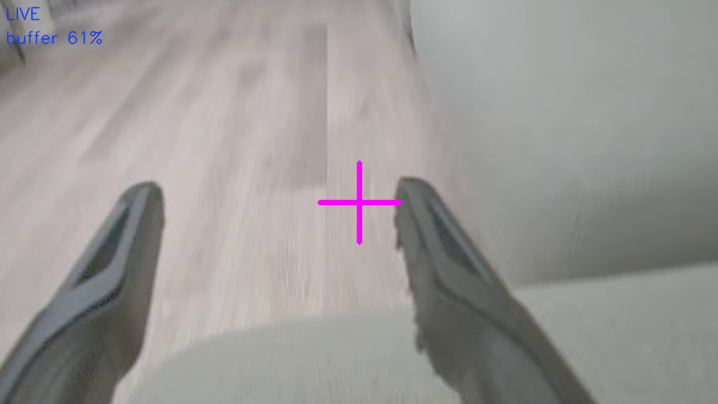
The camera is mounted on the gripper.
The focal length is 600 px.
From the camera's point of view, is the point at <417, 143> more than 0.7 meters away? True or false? True.
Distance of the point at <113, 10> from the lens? 3.299 meters.
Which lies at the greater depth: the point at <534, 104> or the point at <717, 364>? The point at <534, 104>.
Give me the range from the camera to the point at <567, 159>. 0.665 meters.
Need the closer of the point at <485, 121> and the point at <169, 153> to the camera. The point at <485, 121>.
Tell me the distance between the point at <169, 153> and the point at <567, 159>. 1.197 meters.
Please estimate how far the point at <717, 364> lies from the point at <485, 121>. 0.517 meters.
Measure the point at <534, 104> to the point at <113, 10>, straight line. 3.199 meters.
